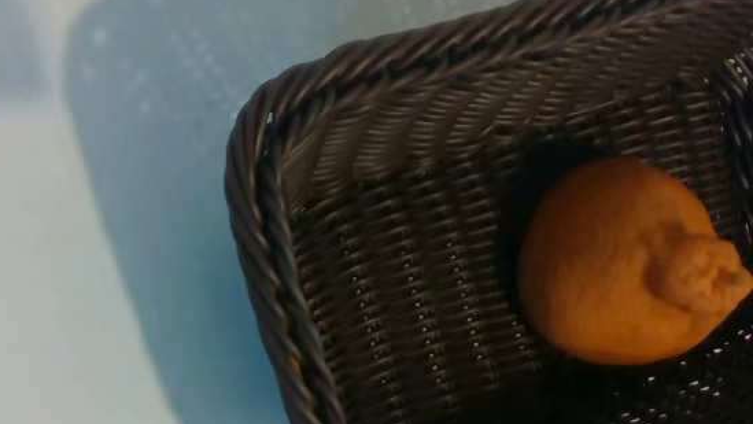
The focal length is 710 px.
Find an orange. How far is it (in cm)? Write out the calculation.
Location: (623, 266)
Opposite edges: (547, 193), (697, 343)
Span in the image = sqrt((697 - 547)**2 + (343 - 193)**2) = 212 px
Real span ~ 9.4 cm
Depth = focal length * real span / span in the image = 710 * 9.4 / 212 = 31.5 cm
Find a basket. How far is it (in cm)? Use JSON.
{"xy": [288, 308], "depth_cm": 22.8}
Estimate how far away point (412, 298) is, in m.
0.337
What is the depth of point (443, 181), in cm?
33.9
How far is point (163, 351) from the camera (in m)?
0.315
